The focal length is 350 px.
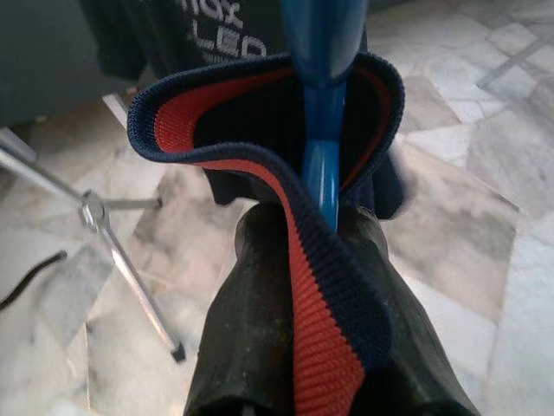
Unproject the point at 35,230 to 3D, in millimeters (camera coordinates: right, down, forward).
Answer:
(-710, 54, 1009)

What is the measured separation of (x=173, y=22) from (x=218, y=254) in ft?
1.860

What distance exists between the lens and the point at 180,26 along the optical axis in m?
0.360

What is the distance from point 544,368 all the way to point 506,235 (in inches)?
10.48

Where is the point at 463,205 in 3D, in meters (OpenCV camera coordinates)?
(0.437, -0.016, 0.797)

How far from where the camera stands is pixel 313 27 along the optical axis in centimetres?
7.2

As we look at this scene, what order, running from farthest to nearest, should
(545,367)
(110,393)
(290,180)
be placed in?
(110,393), (545,367), (290,180)

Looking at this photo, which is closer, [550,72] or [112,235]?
[112,235]

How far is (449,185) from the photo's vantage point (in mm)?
832

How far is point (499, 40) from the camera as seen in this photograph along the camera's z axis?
108.4 centimetres

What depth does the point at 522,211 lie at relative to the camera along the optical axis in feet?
2.509

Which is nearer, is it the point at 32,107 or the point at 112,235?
the point at 112,235

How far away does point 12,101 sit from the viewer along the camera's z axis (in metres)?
0.903

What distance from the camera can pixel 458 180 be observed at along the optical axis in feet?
2.745

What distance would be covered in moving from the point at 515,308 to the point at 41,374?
1019 millimetres

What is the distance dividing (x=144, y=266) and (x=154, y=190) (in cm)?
23.8

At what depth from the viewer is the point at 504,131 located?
0.891 metres

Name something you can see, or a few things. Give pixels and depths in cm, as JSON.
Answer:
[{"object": "red-lined collar", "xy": [325, 347], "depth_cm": 6.9}]
